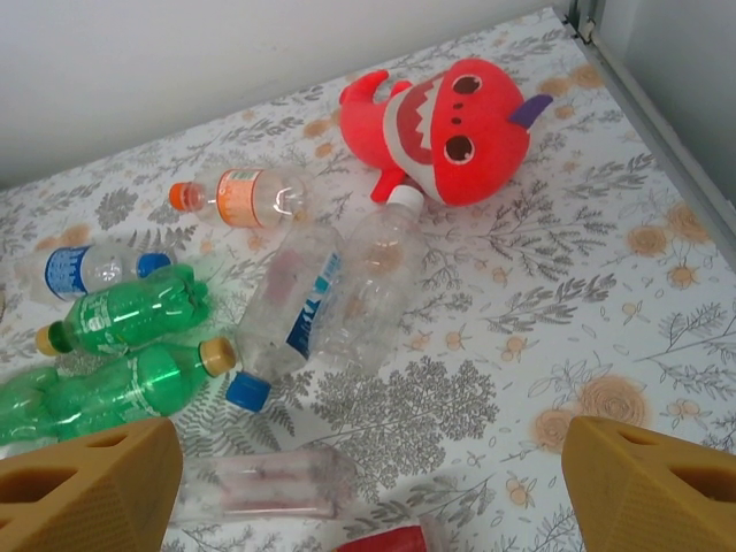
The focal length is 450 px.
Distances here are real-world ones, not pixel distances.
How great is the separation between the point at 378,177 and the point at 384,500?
11.78 inches

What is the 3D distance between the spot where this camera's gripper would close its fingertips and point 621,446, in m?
0.046

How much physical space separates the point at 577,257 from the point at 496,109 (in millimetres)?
137

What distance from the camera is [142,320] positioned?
39.5 cm

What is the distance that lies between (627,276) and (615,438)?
1.050ft

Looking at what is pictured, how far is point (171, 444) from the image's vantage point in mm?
91

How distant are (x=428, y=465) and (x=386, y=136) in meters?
0.273

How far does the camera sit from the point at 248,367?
13.80 inches

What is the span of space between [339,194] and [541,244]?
204 millimetres

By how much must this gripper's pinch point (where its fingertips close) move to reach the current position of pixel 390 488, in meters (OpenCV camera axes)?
(0.015, 0.119, 0.231)

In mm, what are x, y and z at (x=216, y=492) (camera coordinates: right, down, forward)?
(-102, 146, 302)

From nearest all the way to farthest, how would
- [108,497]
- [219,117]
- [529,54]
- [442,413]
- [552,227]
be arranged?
[108,497]
[442,413]
[552,227]
[529,54]
[219,117]

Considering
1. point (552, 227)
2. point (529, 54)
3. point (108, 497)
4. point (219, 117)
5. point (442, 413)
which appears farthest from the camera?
point (219, 117)

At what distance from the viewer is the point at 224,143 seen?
55.6cm

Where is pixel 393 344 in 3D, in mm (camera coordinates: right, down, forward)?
(20, 57, 370)

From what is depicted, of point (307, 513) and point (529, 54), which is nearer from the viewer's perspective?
point (307, 513)

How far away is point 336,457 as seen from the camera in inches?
11.80

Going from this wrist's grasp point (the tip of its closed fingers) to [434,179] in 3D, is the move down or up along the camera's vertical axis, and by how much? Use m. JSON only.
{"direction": "up", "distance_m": 0.114}

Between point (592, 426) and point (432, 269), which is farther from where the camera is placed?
point (432, 269)

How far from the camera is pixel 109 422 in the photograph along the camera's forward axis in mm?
359

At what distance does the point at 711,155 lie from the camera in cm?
50.3

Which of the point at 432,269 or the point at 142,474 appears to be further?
the point at 432,269

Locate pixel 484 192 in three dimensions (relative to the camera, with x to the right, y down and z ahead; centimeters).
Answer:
(9.7, -6.9, 37.9)

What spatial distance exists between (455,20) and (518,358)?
17.92 inches

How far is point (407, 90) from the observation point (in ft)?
1.317

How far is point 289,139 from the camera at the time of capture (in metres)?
0.530

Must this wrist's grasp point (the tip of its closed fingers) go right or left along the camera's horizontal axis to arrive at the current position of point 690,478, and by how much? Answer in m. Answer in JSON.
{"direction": "right", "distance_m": 0.050}
